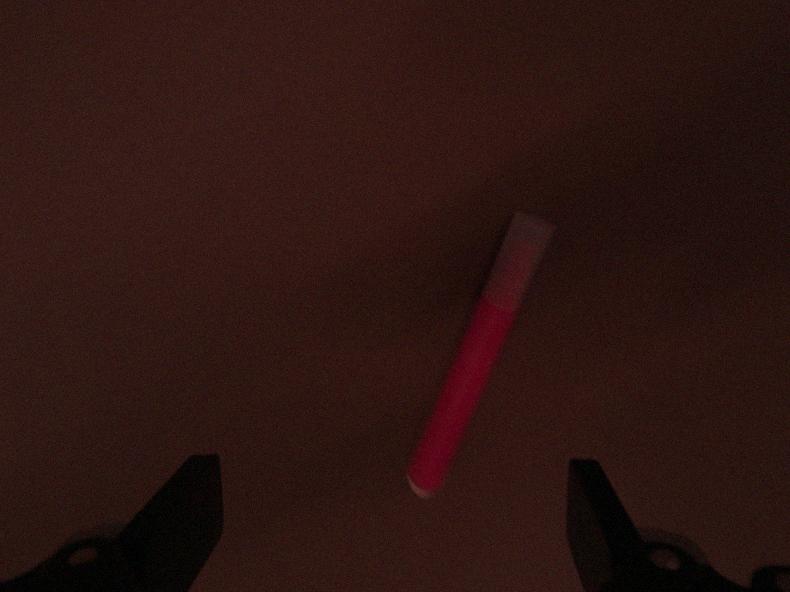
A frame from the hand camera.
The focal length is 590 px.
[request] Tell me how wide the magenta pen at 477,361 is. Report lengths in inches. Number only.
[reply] 0.6
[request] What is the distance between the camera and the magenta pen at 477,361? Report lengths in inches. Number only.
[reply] 9.3
